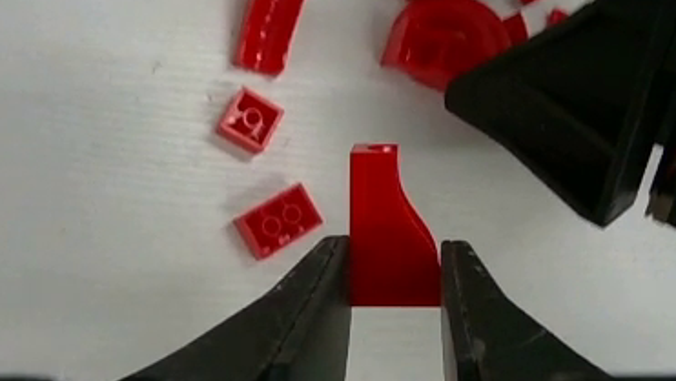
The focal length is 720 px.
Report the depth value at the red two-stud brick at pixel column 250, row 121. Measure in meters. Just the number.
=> 0.24
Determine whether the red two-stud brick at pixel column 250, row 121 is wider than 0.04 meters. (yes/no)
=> no
